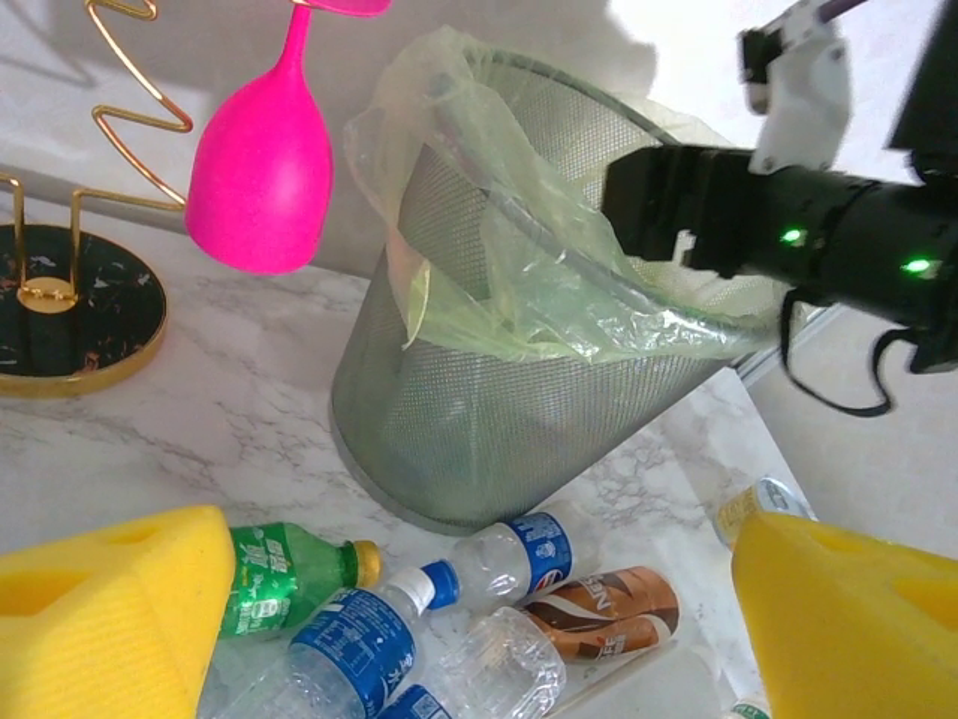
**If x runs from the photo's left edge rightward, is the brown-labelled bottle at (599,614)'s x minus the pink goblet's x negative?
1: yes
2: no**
2

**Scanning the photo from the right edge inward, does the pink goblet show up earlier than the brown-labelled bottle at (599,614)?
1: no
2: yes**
1

